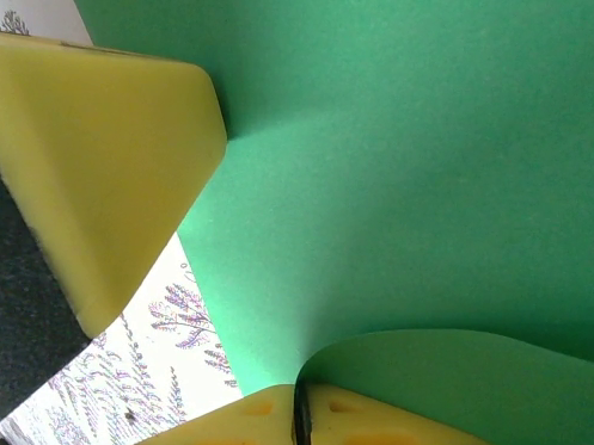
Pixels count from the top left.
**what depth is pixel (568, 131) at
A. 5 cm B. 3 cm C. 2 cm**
A. 5 cm

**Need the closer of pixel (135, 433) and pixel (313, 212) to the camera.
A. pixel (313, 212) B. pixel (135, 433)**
A. pixel (313, 212)

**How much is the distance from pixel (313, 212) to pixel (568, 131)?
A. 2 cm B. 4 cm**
B. 4 cm

